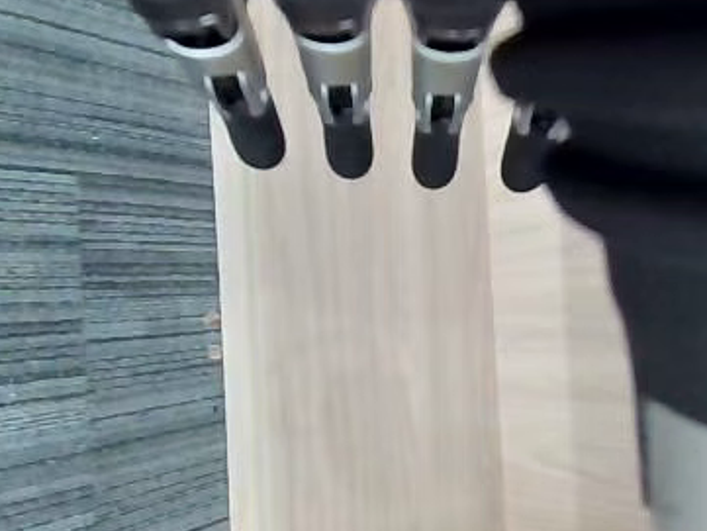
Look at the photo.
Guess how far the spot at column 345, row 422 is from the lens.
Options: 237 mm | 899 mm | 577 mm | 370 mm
577 mm

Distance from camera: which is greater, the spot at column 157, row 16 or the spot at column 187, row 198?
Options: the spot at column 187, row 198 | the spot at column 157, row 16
the spot at column 187, row 198

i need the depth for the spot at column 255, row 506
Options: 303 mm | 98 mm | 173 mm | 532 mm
532 mm

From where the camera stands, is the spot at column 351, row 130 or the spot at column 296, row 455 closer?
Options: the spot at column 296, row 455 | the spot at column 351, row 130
the spot at column 351, row 130

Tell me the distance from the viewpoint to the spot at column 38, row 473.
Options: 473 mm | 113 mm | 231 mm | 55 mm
473 mm

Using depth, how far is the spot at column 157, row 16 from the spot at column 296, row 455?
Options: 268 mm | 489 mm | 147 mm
489 mm

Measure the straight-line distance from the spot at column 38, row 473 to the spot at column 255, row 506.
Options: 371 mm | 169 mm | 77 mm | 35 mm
169 mm

